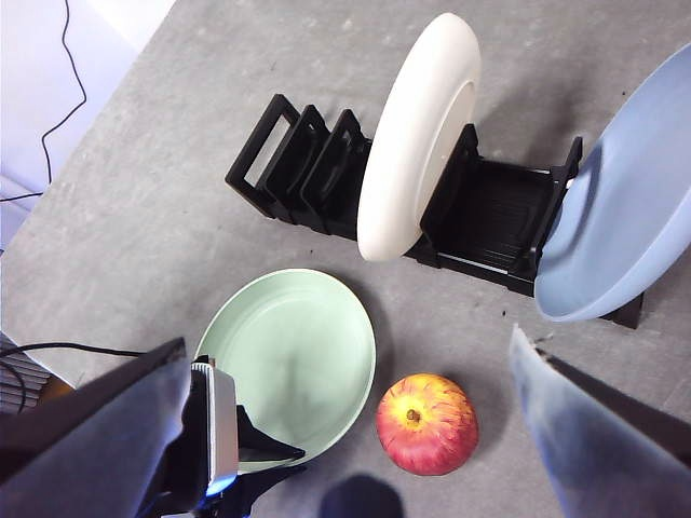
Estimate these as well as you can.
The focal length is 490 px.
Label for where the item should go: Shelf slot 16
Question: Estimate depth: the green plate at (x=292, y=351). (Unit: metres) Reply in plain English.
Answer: 0.479 meters, roughly.

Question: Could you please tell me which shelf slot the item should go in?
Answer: The item should go in shelf slot 16.

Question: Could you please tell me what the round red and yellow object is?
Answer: An apple.

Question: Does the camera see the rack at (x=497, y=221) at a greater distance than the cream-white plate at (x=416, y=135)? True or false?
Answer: true

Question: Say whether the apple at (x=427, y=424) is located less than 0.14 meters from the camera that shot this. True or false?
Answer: false

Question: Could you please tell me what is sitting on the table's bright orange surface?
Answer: The table surface is grey, not orange.

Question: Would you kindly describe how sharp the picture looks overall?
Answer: The picture is reasonably clear, with some softness and graininess.

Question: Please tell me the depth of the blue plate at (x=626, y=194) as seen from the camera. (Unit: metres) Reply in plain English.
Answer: Somewhere near 0.357 meters.

